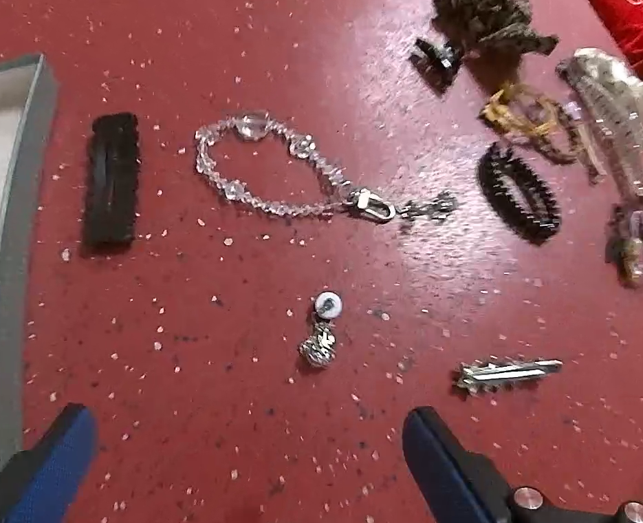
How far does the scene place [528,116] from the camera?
0.274 meters

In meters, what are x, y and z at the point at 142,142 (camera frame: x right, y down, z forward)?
(-0.098, -0.069, 0.217)

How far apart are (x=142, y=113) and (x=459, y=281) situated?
0.203 metres

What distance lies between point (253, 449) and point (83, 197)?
0.514 feet

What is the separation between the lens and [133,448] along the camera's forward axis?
16.3 cm

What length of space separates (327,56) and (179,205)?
0.145 metres

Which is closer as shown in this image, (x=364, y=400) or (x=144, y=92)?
(x=364, y=400)

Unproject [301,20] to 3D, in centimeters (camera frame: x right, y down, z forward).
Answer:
(-0.8, -17.4, 27.2)

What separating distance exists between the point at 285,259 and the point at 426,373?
8.9cm

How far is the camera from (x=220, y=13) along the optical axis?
26.5cm

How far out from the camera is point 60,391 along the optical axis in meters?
0.165

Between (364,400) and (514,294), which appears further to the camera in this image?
(514,294)

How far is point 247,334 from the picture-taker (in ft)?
0.624

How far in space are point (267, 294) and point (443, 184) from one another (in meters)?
0.121

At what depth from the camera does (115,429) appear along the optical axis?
6.46 inches

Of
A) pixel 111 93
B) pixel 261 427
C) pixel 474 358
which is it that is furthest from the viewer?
pixel 111 93

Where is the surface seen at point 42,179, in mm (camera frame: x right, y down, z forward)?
(-155, -50, 199)

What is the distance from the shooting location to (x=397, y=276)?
21.3cm

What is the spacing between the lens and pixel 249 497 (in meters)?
0.165

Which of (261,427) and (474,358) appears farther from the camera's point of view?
(474,358)

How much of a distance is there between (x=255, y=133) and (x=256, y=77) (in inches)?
1.82

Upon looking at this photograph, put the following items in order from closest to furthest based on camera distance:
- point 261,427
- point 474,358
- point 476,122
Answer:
1. point 261,427
2. point 474,358
3. point 476,122

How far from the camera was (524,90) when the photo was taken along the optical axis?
279 mm
